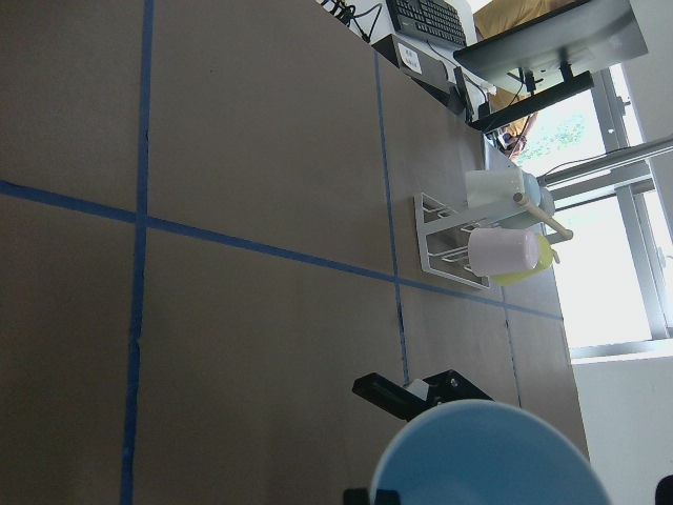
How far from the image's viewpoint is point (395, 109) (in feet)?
2.73

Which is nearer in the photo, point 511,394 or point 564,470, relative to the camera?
point 564,470

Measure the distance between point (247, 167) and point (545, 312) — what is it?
37.07 inches

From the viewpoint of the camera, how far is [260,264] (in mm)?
513

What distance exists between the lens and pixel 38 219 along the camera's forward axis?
0.35m

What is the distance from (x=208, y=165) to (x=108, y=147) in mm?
101

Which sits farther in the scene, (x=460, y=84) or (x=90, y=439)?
(x=460, y=84)

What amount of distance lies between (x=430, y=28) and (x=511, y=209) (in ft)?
2.57

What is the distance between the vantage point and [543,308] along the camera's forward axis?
1.20 meters

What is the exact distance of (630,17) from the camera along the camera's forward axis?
38.14 inches

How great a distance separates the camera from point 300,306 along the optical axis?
0.55 meters

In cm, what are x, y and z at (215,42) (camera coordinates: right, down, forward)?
(-13.3, -23.3, 53.5)

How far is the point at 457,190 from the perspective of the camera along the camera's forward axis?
96.3 cm

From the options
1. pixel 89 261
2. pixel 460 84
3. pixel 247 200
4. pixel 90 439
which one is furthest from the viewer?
pixel 460 84

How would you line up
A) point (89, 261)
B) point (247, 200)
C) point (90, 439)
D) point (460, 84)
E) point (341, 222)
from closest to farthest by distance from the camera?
point (90, 439) < point (89, 261) < point (247, 200) < point (341, 222) < point (460, 84)

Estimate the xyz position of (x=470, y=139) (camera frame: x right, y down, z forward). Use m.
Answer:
(0.295, -0.256, 1.082)

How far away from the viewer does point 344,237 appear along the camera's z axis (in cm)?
63.9

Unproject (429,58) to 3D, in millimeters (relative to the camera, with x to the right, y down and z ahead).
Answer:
(209, -445, 1103)

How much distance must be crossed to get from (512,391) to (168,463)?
73.6 cm

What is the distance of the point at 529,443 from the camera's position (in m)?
0.24

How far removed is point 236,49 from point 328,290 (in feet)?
0.98

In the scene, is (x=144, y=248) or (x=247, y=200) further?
(x=247, y=200)

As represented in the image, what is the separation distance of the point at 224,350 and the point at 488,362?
58.9 centimetres
